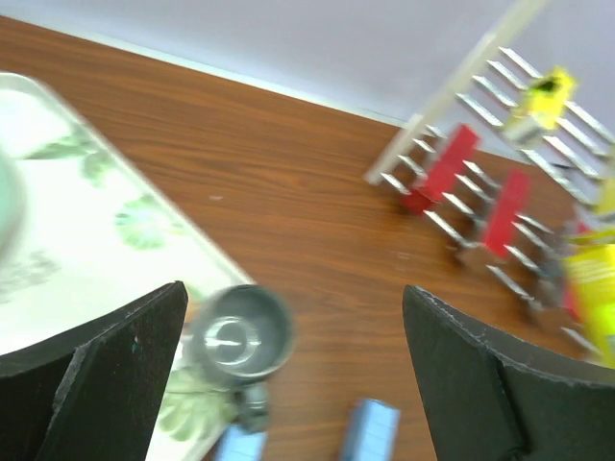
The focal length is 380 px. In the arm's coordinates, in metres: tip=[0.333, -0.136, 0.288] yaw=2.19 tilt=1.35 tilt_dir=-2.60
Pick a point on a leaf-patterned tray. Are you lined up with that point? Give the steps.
Leaf-patterned tray: at (101, 239)
Where the gripper would land if lowered vertically: (223, 366)
Gap right in the picture ≈ -0.129 m
Gap up in the picture ≈ 0.130 m
Picture right, in the arm's axes = (cos(yaw), sin(yaw)) = (cos(2.19), sin(2.19)) = (-0.580, 0.814)
Picture up, in the arm's axes = (-sin(yaw), cos(yaw)) = (-0.814, -0.580)
Move = gap right * picture right + gap up * picture up = -0.129 * (-0.580, 0.814) + 0.130 * (-0.814, -0.580) = (-0.031, -0.180) m
Goal = tip + move = (0.333, -0.136) + (-0.031, -0.180) = (0.302, -0.316) m
Distance to move = sqrt((-0.031)^2 + (-0.180)^2) = 0.183 m
Lined up (within 0.02 m)? 0.183 >= 0.02, so no
